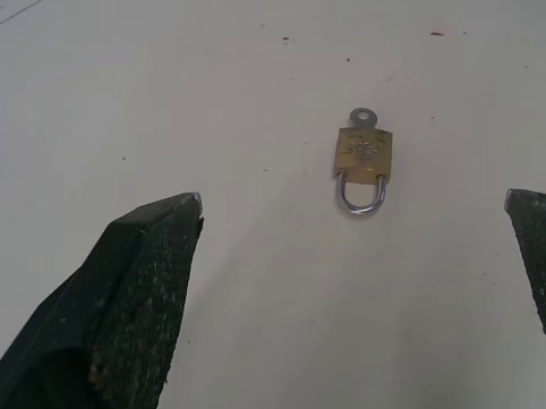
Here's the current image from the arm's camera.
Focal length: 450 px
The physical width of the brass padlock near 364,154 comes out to 0.02 m.
